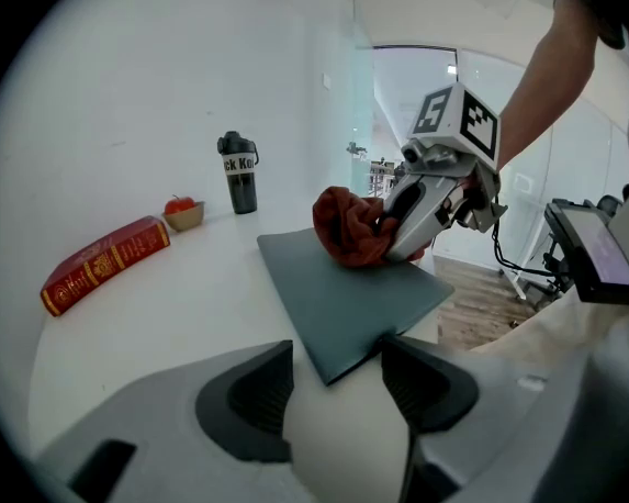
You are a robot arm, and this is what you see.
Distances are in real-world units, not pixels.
The distance of the spot at pixel x=446, y=327 from the spot at pixel x=374, y=360 is about 55.8 inches.
The distance of the spot at pixel x=464, y=236 from the spot at pixel x=334, y=210 is about 96.2 inches.
The distance of the spot at pixel x=368, y=263 from the spot at pixel x=424, y=214 is about 2.8 inches.
The camera sees the spot at pixel x=334, y=210 at a depth of 7.3 inches.
Between the spot at pixel x=424, y=214 and the spot at pixel x=446, y=327, the one more in the foreground is the spot at pixel x=424, y=214.
The range from the camera to the spot at pixel x=444, y=208 is 5.0 inches.
